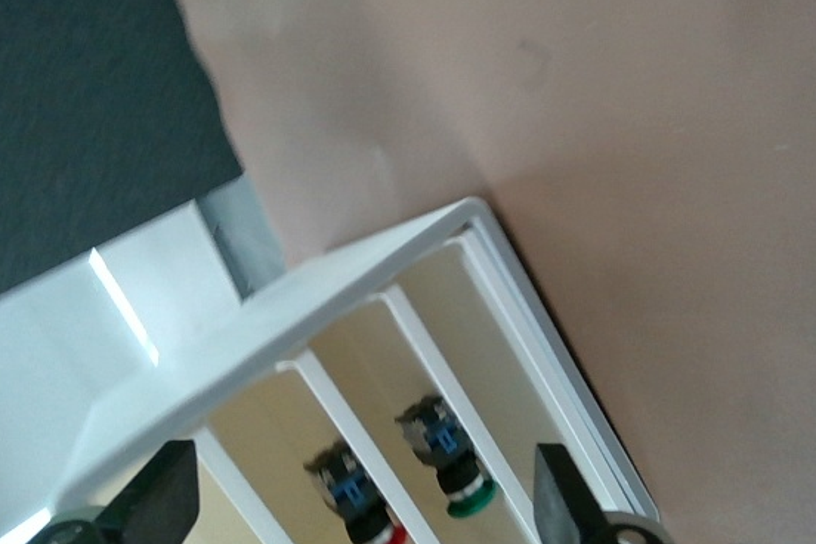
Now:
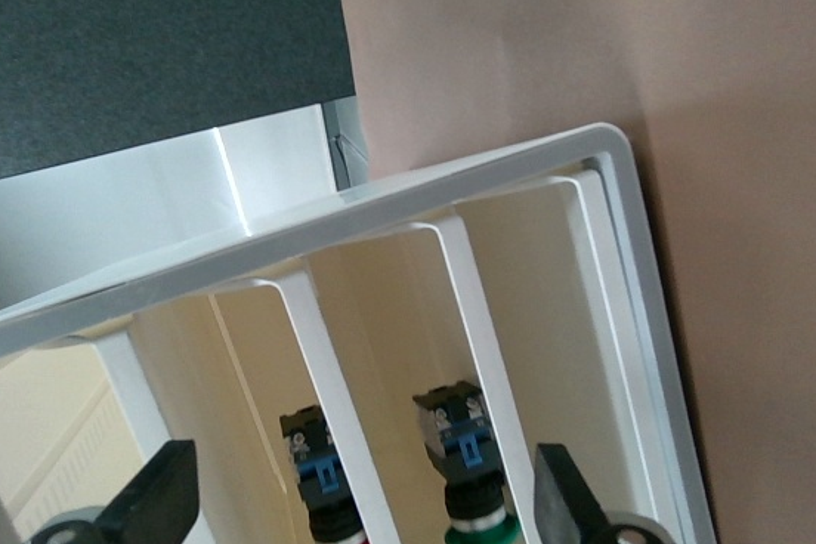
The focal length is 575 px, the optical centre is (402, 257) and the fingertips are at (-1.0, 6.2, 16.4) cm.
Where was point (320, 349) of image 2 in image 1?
[335, 400]
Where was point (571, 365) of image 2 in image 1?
[497, 364]
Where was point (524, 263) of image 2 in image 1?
[444, 302]
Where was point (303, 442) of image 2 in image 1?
[330, 476]
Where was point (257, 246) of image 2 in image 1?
[280, 339]
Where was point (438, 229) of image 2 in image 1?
[386, 296]
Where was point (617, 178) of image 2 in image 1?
[486, 230]
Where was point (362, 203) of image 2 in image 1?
[335, 295]
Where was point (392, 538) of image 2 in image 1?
[419, 520]
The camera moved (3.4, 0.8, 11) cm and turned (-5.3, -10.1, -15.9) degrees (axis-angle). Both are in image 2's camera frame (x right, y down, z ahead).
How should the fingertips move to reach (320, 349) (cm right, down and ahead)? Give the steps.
Match in image 1: (335, 400)
Lens distortion: small
With the camera's turn undone = (335, 400) rotated by (5.3, 10.1, 15.9) degrees = (407, 335)
Parallax in x = 407 - 320 = 87 px
Pixels from centre = 407 - 402 = 5 px
Depth = (focal length * move right - pixels from centre * move ahead) / parallax = (575 * 3.4 - 5 * 11) / 87 = (1955 - 55) / 87 = 1900 / 87 = 21.8 cm
Right of the camera = (x - centre x) * depth / focal length = (320 - 402) * 21.8 / 575 = -3.1 cm
Down from the camera = (y - centre y) * depth / focal length = (349 - 257) * 21.8 / 575 = 3.5 cm
Offset = (right, down, depth) - fingertips = (-3.1, 3.5, 21.8) - (-1.0, 6.2, 16.4) = (-2.1, -2.7, 5.4) cm
Between the fingers? no
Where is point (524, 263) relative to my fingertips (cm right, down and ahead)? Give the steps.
Match in image 1: (444, 302)
Lens distortion: small
With the camera's turn undone = (444, 302) rotated by (5.3, 10.1, 15.9) degrees = (540, 274)
Parallax in x = 540 - 524 = 16 px
Pixels from centre = 540 - 402 = 138 px
Depth = (focal length * move right - pixels from centre * move ahead) / parallax = (575 * 3.4 - 138 * 11) / 16 = (1955 - 1518) / 16 = 437 / 16 = 27.3 cm
Right of the camera = (x - centre x) * depth / focal length = (524 - 402) * 27.3 / 575 = 5.8 cm
Down from the camera = (y - centre y) * depth / focal length = (263 - 257) * 27.3 / 575 = 0.3 cm
Offset = (right, down, depth) - fingertips = (5.8, 0.3, 27.3) - (-1.0, 6.2, 16.4) = (6.8, -5.9, 10.9) cm
Between the fingers? no
